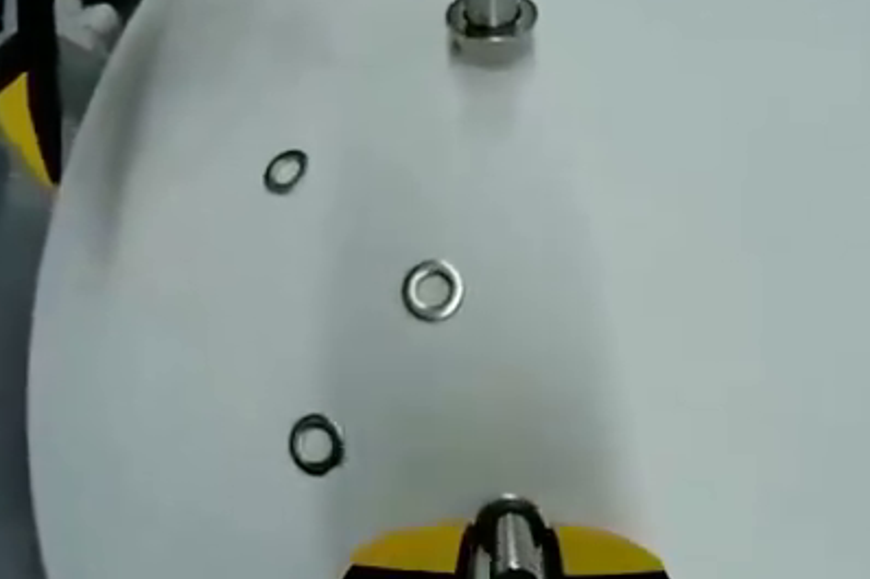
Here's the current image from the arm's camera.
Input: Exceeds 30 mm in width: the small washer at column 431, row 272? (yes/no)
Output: no
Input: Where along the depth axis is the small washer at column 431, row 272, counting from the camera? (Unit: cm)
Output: about 14 cm
